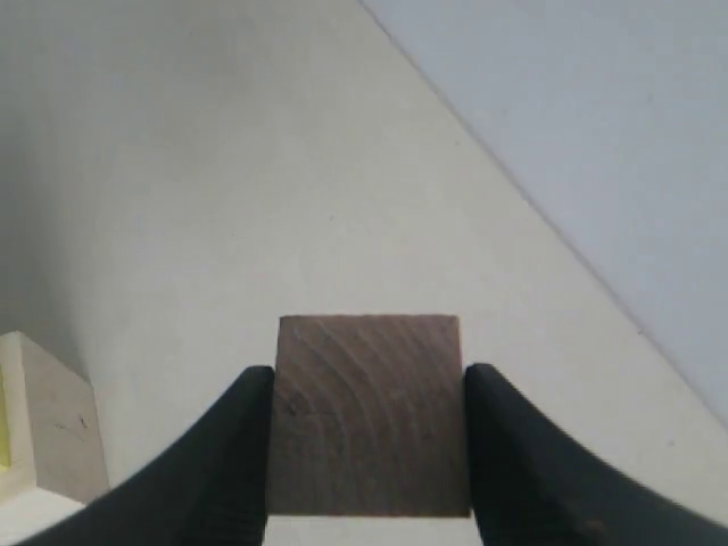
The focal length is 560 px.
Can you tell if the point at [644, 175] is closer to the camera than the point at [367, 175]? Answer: yes
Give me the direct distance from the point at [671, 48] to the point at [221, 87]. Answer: 347 mm
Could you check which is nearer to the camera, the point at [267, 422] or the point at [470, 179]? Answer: the point at [267, 422]
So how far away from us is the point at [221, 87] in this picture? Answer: 472 mm
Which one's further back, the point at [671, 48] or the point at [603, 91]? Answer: the point at [603, 91]
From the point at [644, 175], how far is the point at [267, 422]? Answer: 241 mm
